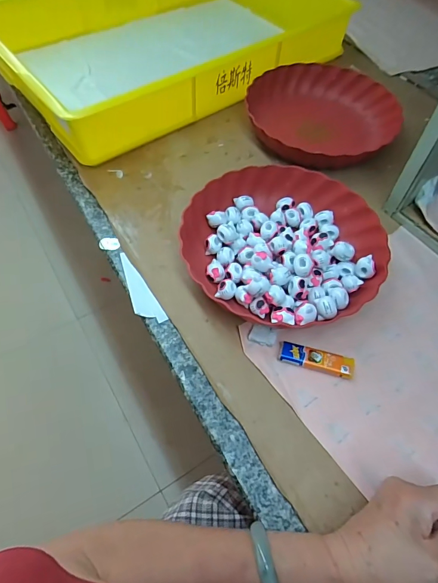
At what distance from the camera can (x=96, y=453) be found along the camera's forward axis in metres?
1.040

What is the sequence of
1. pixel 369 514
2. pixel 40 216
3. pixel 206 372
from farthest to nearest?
1. pixel 40 216
2. pixel 206 372
3. pixel 369 514

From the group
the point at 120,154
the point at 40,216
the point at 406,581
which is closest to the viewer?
the point at 406,581

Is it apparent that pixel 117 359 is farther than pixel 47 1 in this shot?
Yes

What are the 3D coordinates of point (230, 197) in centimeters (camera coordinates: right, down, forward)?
(1.6, -13.0, 50.6)

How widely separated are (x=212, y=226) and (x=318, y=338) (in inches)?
7.85

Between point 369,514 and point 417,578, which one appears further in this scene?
point 369,514

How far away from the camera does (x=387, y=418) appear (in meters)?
0.370

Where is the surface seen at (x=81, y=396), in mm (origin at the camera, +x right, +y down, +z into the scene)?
(-419, 319, 1113)

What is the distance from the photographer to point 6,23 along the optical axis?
26.48 inches

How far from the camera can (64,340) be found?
1.217m

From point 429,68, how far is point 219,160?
514 millimetres

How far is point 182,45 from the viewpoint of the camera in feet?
2.529

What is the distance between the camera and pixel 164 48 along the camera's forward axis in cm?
75.9

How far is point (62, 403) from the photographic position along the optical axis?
1.096 meters

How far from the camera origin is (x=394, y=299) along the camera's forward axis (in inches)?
17.68

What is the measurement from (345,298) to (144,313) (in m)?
0.234

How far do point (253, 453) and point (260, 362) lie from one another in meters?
0.092

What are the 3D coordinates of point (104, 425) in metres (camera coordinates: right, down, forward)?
(-0.337, 0.394, 1.075)

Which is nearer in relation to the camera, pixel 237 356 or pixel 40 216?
pixel 237 356

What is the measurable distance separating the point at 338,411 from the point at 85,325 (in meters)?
1.038

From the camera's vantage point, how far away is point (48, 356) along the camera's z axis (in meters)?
1.185

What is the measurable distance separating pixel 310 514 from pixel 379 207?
412mm
